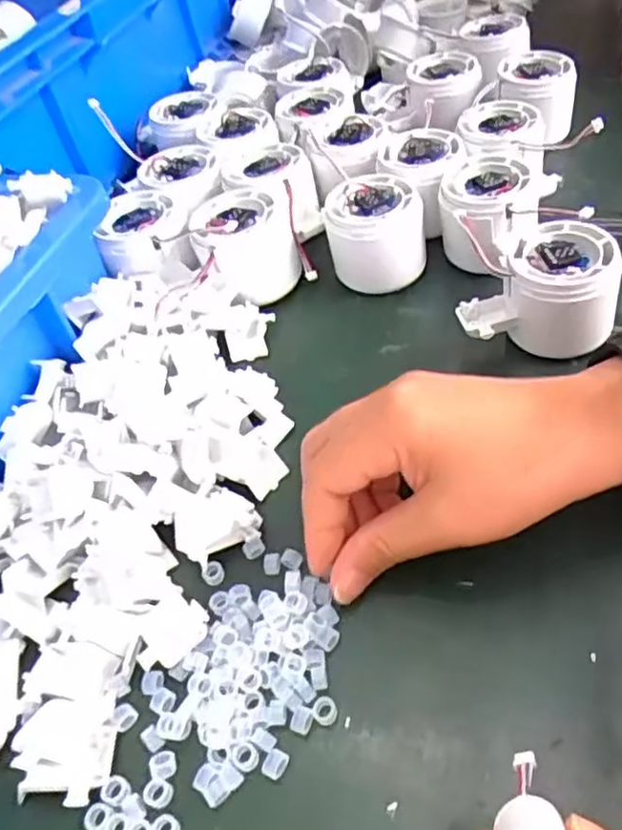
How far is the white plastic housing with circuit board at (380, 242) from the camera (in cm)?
41.3
